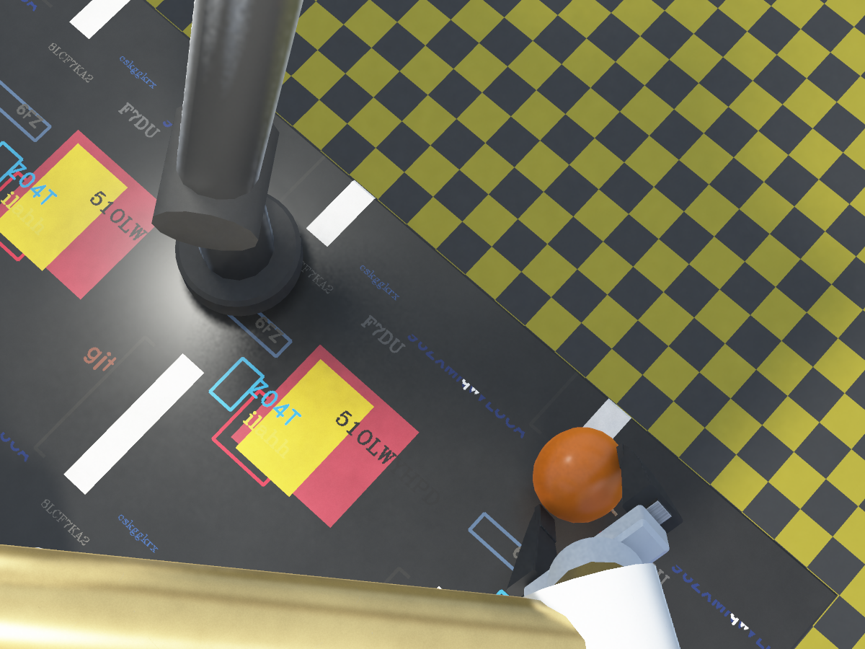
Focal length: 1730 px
<question>Between the spot at pixel (530,584) and the spot at pixel (510,621), which is nearer the lens? Format: JSON</question>
<answer>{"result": "spot at pixel (510,621)"}</answer>
<question>Camera distance of the spot at pixel (280,314)? (Unit: meters) Format: JSON</question>
<answer>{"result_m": 1.50}</answer>
<question>need distance the spot at pixel (547,477) to the spot at pixel (541,497)
(Unit: meters) Format: JSON</question>
<answer>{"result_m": 0.02}</answer>
<question>What's the depth to the spot at pixel (207,284)? (Unit: meters) Format: JSON</question>
<answer>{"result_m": 1.47}</answer>
<question>Estimate how far from the lens the spot at pixel (547,477) is. (Unit: meters) Format: JSON</question>
<answer>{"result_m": 1.35}</answer>
<question>is the spot at pixel (541,497) nearer to camera compared to the spot at pixel (500,614)
Format: JSON</question>
<answer>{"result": false}</answer>
<question>What distance separates the spot at pixel (207,284) from the spot at pixel (500,614)? (Unit: meters) Format: JSON</question>
<answer>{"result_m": 0.52}</answer>
<question>If you measured straight from the spot at pixel (510,621) to the spot at pixel (530,584) with a ruler, what would you get? (Unit: meters) Format: JSON</question>
<answer>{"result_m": 0.19}</answer>
